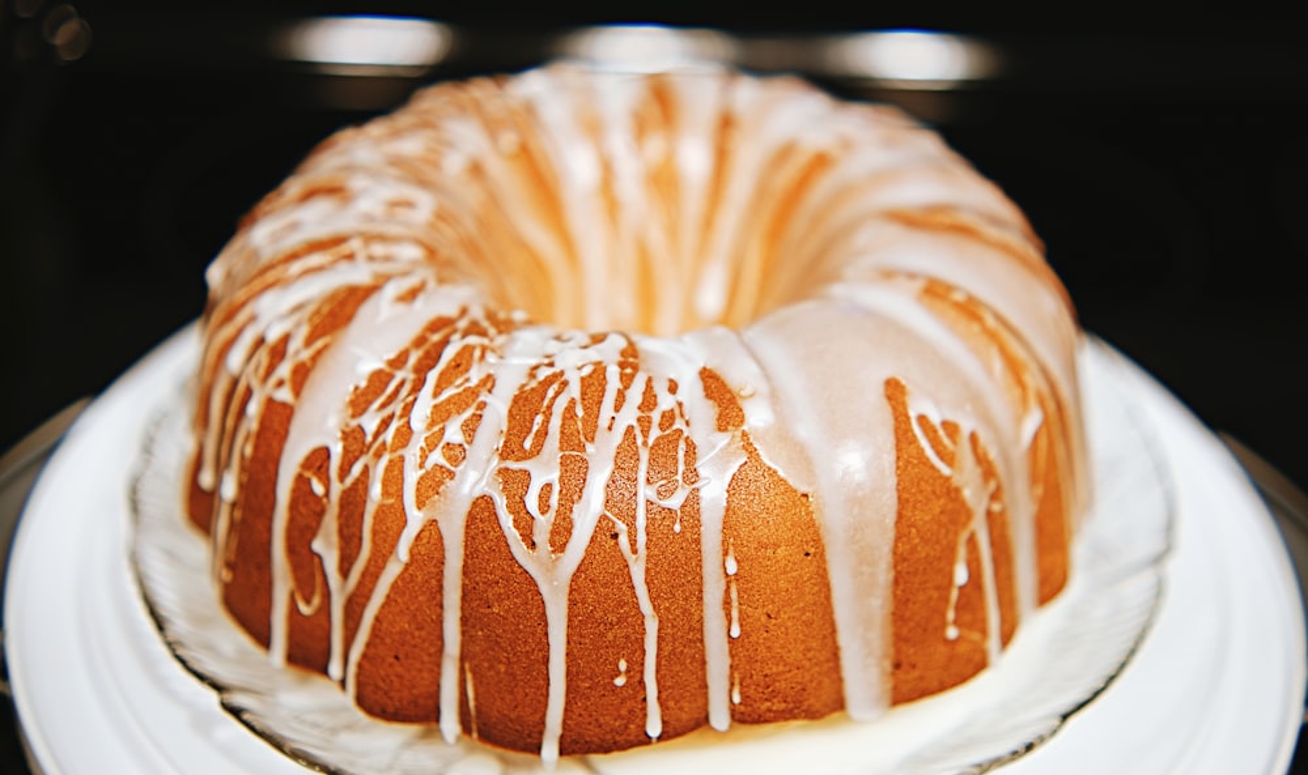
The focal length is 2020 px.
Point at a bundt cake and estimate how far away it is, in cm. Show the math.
Pixel: (638, 411)
Edge pixels: (194, 417), (1077, 404)
Size in the image = √((1077 - 194)² + (417 - 404)²) = 883 px
Real size ≈ 24.5 cm
Depth = focal length × real size / size in the image = 2020 × 24.5 / 883 = 56.0 cm
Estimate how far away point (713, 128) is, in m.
0.69
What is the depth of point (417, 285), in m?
0.58
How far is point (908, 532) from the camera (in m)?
0.55
